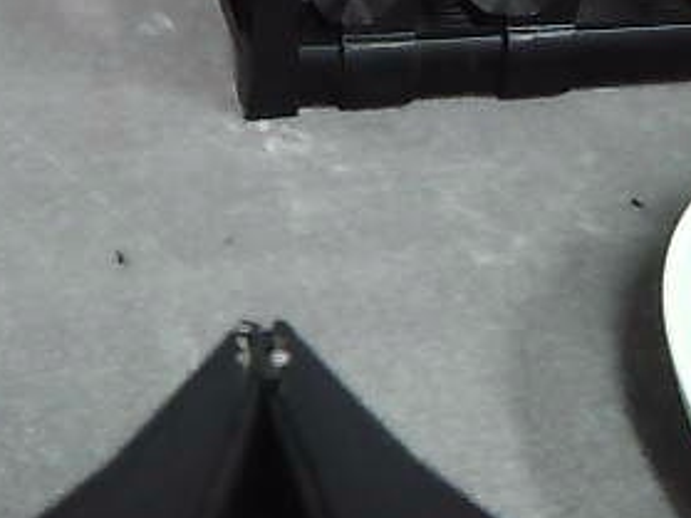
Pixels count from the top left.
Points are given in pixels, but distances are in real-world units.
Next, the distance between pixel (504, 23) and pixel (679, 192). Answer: 72 millimetres
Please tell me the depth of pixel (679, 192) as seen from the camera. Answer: 330 millimetres
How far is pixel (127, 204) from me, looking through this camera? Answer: 295 millimetres
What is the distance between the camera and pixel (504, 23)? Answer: 345 millimetres
